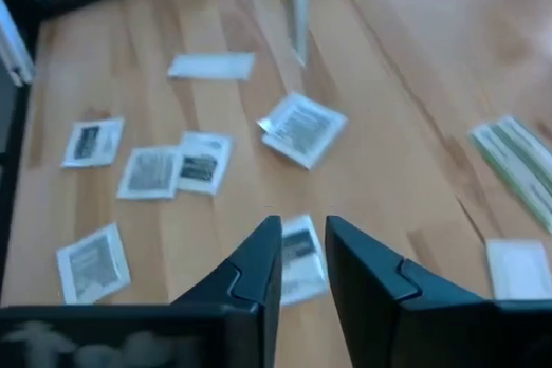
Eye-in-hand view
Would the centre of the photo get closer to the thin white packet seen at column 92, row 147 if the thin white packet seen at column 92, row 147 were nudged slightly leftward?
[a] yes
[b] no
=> [b] no
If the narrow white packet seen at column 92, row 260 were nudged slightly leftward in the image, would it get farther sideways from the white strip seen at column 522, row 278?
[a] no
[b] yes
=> [b] yes
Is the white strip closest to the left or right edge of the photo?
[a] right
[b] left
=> [a] right
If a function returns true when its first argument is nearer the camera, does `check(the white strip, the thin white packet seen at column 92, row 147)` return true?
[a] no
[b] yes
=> [b] yes
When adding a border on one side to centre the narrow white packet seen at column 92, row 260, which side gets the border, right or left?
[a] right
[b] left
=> [b] left
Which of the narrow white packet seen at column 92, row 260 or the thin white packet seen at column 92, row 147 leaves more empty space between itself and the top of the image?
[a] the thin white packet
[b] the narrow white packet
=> [b] the narrow white packet
